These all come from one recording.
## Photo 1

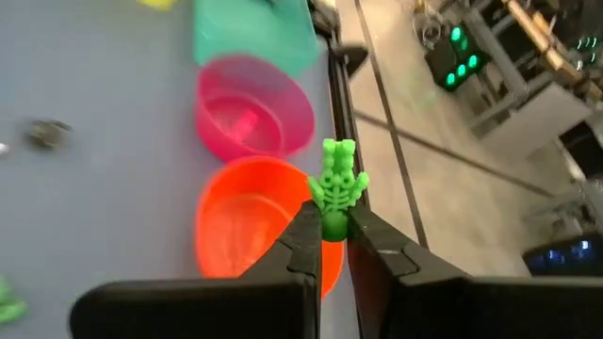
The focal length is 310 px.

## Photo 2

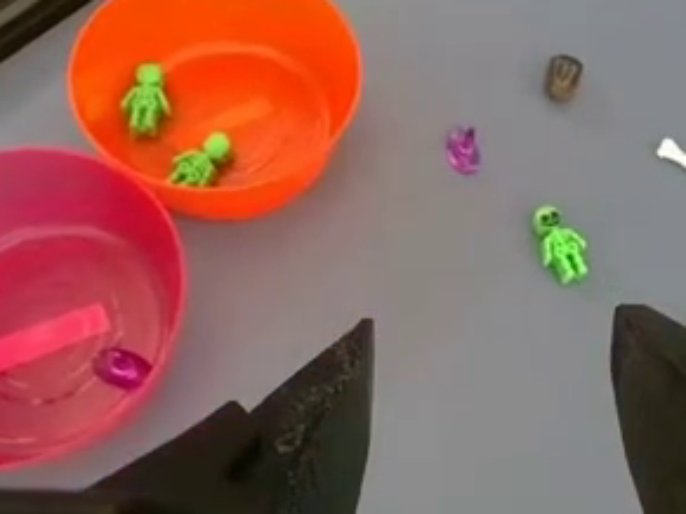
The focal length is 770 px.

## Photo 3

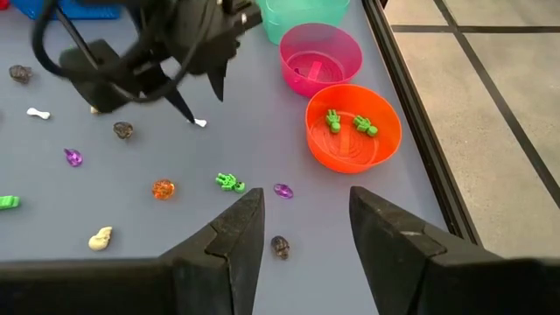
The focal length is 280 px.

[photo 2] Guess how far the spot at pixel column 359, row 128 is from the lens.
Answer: Around 0.358 metres.
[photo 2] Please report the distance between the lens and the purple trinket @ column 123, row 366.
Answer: Estimated at 0.302 metres.
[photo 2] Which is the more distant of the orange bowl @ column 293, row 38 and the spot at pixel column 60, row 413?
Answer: The orange bowl @ column 293, row 38 is the farther one.
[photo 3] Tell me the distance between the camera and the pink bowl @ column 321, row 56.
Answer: About 0.448 metres from the camera.
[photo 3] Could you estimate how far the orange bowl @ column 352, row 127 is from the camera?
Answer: 0.389 metres from the camera.
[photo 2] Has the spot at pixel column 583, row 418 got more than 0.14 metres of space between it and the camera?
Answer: Yes.
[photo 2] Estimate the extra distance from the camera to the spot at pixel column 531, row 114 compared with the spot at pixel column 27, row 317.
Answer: 0.053 metres farther.
